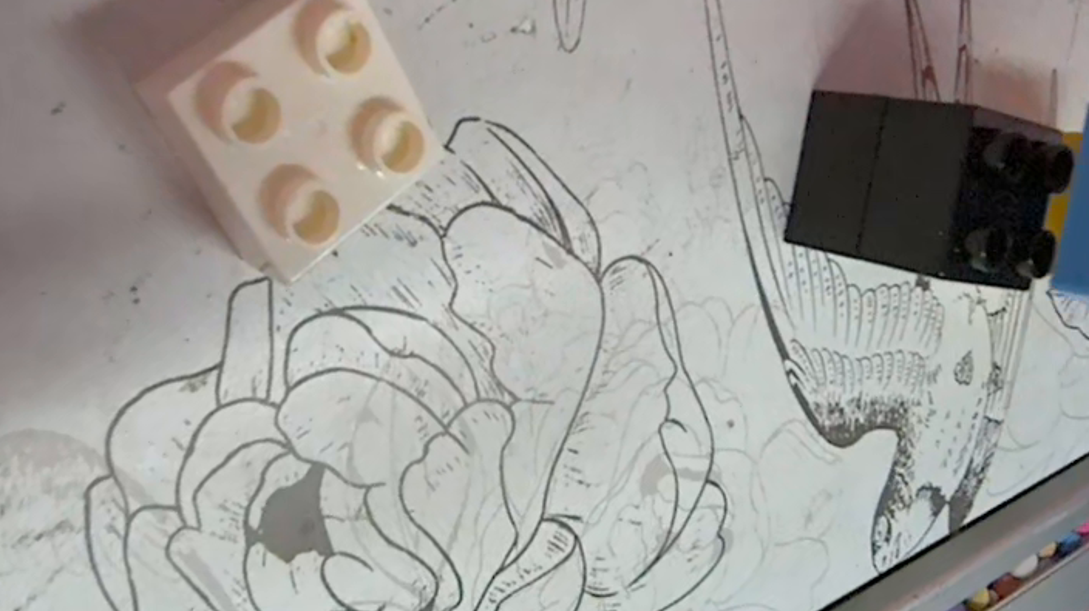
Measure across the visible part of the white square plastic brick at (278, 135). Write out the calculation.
True span ≈ 3.3 cm
Edge pixels: (200, 187), (398, 56)
Span in the image = sqrt((398 - 200)^2 + (187 - 56)^2) = 237 px
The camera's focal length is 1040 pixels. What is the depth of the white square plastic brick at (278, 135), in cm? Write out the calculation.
Depth = focal length * true span / span in the image = 1040 * 3.3 / 237 = 14.5 cm
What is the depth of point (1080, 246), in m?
0.178
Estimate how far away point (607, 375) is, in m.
0.209
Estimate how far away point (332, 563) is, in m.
0.183
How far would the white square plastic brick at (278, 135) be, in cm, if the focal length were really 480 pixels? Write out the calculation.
Depth = focal length * true span / span in the image = 480 * 3.3 / 237 = 6.7 cm
